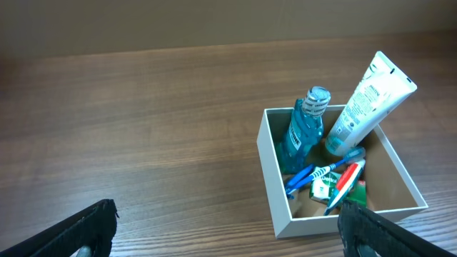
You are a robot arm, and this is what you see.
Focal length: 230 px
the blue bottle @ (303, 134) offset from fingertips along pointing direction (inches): 9.4
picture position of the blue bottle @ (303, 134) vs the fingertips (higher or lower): higher
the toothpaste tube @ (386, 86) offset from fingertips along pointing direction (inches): 9.1
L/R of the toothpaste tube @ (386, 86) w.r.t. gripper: right
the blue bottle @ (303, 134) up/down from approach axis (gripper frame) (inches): down by 3.5
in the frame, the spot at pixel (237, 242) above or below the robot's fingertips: below
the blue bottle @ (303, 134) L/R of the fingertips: right
